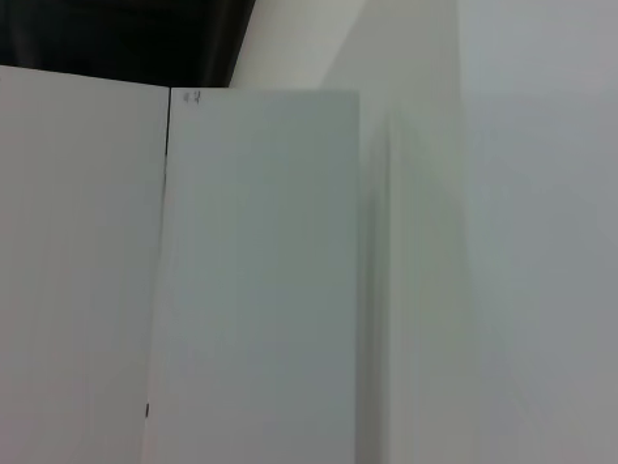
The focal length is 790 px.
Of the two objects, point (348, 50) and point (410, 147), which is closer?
point (410, 147)

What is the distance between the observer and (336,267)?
51.19 inches

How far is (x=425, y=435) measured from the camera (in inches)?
39.50

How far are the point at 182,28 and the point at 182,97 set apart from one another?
2.520 m

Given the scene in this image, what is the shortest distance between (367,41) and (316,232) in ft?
1.188

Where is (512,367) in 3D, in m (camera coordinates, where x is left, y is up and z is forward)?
(-0.208, -0.139, 0.796)

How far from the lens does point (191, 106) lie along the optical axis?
1391 mm

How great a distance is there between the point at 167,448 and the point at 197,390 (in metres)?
0.099

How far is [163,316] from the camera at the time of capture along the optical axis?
1.277m

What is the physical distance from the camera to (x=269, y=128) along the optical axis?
1.383 metres

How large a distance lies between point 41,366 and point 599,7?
3.169 feet

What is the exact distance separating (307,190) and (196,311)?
0.901ft

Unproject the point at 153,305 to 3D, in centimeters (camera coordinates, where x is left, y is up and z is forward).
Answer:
(24.8, -11.8, 128.4)

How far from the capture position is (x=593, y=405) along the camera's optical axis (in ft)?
2.158

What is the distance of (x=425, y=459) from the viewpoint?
99.5 centimetres

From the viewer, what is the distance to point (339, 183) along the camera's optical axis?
135.2cm

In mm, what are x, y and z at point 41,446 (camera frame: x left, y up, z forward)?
(410, -330, 1247)

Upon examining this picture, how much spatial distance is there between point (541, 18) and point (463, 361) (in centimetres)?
38.9

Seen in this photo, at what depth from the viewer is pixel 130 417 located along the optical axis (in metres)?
1.252
